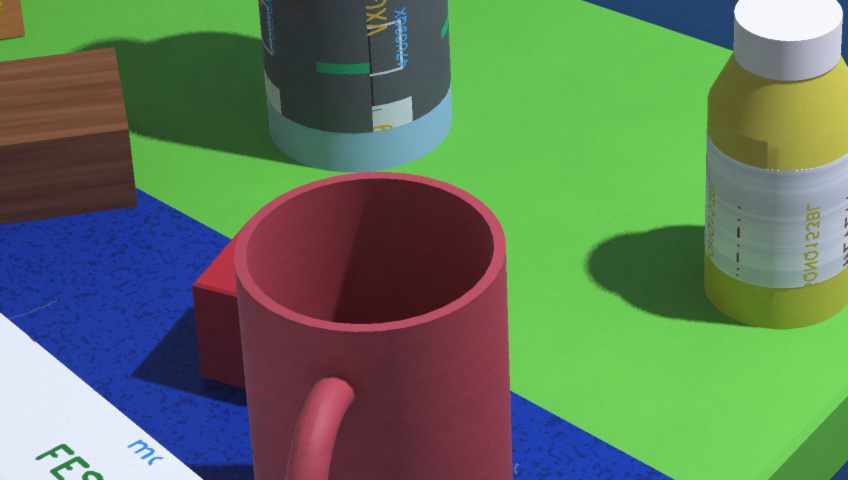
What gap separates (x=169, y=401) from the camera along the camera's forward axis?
33.17 inches

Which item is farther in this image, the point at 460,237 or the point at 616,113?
the point at 616,113

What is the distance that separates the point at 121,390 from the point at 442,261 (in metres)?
0.128

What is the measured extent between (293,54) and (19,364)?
23.6 cm

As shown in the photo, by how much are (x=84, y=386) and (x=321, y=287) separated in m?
0.097

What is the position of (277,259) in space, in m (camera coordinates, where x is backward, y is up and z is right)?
(-0.758, -0.005, -0.038)

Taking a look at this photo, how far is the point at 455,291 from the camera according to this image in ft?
2.526

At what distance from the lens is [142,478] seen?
667 mm

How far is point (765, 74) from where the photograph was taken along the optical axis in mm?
819

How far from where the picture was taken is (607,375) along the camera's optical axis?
33.28 inches

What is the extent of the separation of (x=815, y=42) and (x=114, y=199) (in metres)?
0.235

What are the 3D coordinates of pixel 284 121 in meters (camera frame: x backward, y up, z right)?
(-0.936, 0.038, -0.044)

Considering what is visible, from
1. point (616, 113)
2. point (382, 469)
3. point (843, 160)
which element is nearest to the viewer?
point (382, 469)

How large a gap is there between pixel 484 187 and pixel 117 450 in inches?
10.72

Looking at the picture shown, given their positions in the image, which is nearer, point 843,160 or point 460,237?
point 460,237

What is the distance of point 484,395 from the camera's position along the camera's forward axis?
735 mm

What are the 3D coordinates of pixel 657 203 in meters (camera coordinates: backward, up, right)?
(-0.914, 0.011, 0.072)

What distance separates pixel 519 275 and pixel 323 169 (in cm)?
8.5

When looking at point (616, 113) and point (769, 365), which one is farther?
point (616, 113)

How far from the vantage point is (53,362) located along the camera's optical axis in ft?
2.308

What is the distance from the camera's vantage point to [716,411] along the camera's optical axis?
0.830m

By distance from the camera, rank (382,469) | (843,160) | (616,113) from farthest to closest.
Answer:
1. (616,113)
2. (843,160)
3. (382,469)

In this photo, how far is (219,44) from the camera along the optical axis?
3.281 feet
